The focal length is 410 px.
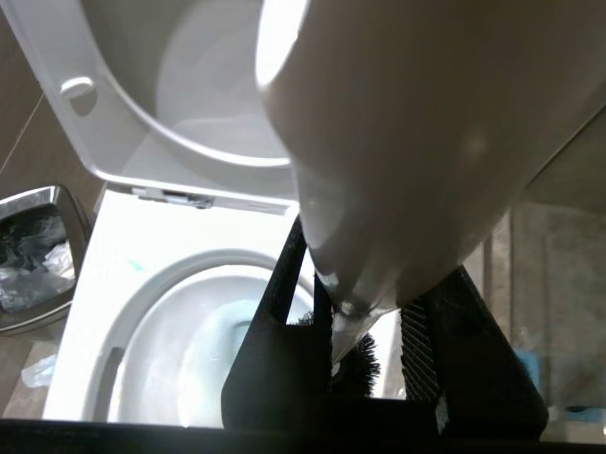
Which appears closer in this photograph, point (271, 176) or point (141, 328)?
point (271, 176)

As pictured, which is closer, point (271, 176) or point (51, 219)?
point (271, 176)

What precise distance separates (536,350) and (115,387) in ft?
2.299

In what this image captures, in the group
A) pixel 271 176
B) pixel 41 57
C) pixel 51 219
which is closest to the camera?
pixel 41 57

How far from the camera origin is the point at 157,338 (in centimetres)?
58.0

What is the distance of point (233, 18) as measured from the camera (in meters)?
0.334

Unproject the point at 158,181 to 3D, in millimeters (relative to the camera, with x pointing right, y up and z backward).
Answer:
(-178, 57, -510)

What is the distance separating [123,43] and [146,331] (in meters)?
0.372

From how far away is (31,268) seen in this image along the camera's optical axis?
2.447 feet

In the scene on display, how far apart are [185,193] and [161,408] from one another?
302mm

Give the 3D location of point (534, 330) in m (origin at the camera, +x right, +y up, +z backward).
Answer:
(0.494, -0.220, -0.840)

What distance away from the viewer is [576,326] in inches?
34.02

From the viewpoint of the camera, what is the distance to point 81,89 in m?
0.393

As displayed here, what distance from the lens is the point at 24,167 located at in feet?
2.651

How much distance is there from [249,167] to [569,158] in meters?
0.698

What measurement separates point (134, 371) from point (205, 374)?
0.370 feet

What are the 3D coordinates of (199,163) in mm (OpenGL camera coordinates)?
(-116, 71, -463)

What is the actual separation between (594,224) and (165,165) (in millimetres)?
1008

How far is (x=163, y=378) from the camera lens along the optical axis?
0.585 metres

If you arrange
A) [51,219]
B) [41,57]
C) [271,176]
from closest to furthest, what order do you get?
1. [41,57]
2. [271,176]
3. [51,219]

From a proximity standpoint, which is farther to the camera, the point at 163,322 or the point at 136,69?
the point at 163,322

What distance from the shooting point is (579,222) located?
0.968 m

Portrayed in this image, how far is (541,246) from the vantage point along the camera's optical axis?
3.087 feet
